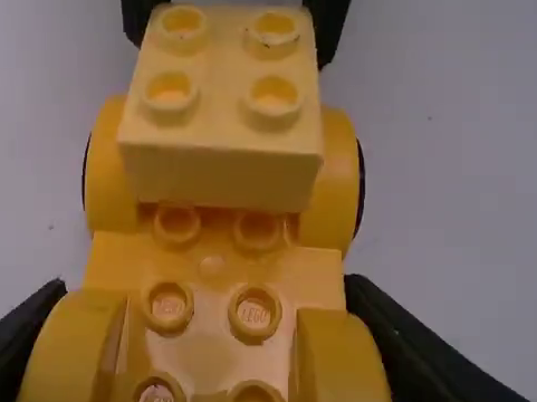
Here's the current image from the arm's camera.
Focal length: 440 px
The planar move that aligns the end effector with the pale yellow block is 0.002m to the right and 0.046m up.
